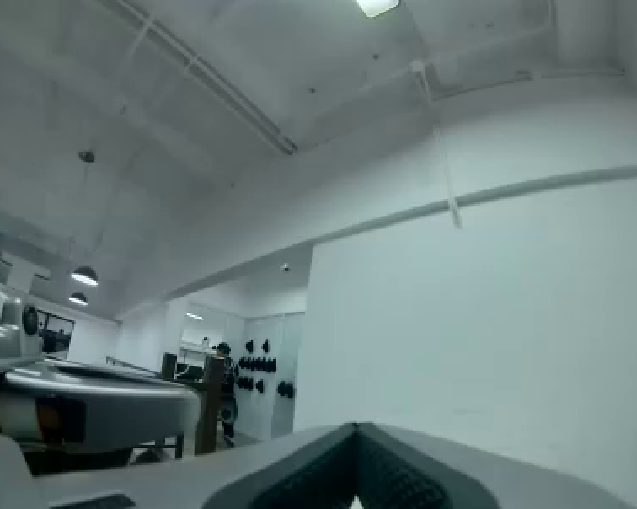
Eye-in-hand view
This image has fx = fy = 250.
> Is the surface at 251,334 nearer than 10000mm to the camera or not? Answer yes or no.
Yes
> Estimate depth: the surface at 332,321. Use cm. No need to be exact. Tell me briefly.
The z-distance from the camera to the surface at 332,321 is 148cm.
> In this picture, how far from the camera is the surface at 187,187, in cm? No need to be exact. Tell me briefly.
The depth of the surface at 187,187 is 365cm.
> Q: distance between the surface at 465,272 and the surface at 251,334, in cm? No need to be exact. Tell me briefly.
A straight line from the surface at 465,272 to the surface at 251,334 would be 427cm long.
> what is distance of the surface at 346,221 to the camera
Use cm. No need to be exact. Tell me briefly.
From the viewpoint of this photo, the surface at 346,221 is 172cm away.
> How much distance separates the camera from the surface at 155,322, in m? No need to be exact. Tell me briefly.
Seen from the camera, the surface at 155,322 lies at a depth of 4.26m.
